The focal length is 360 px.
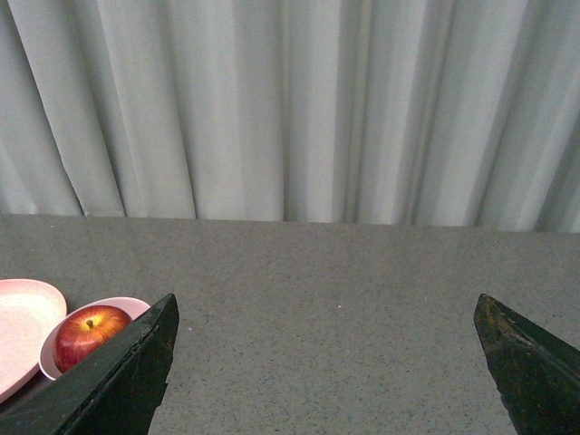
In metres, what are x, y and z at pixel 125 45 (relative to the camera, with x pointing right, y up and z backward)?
(-0.251, 0.268, -0.544)

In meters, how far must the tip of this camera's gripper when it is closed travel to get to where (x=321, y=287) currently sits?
0.451

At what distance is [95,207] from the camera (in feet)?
2.350

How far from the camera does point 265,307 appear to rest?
0.507 metres

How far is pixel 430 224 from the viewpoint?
29.17 inches

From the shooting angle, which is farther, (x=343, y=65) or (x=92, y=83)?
(x=92, y=83)

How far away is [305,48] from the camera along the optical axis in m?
0.569

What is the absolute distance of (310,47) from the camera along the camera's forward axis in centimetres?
56.3

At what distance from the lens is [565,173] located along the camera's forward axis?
658mm

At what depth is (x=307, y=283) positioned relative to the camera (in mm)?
552

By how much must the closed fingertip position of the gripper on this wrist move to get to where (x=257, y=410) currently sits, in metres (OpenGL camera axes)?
(-0.042, -0.174, -0.274)

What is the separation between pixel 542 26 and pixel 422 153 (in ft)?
0.836

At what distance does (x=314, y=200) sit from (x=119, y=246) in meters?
0.369

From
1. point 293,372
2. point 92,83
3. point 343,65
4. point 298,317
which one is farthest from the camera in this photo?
point 92,83

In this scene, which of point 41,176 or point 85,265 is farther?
point 41,176

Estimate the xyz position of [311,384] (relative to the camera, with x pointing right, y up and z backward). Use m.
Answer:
(0.023, -0.182, -0.401)

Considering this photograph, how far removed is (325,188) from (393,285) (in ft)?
0.757

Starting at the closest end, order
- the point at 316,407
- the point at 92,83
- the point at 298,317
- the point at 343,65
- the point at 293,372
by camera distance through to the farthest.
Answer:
the point at 316,407, the point at 293,372, the point at 298,317, the point at 343,65, the point at 92,83

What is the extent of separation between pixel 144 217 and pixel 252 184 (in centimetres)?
24.1

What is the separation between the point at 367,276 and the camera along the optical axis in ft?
1.852

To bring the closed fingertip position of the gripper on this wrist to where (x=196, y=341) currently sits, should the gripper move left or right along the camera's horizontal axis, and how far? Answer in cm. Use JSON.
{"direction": "left", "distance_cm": 12.7}

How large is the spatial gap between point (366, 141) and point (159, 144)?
1.230ft

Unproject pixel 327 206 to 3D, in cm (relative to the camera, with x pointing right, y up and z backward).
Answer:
(7.2, 3.1, -70.3)

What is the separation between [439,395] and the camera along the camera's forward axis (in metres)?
0.389

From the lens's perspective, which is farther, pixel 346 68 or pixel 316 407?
pixel 346 68

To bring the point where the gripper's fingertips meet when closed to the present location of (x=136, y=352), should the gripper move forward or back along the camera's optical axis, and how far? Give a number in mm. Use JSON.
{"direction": "back", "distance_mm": 24}

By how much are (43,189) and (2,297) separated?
265mm
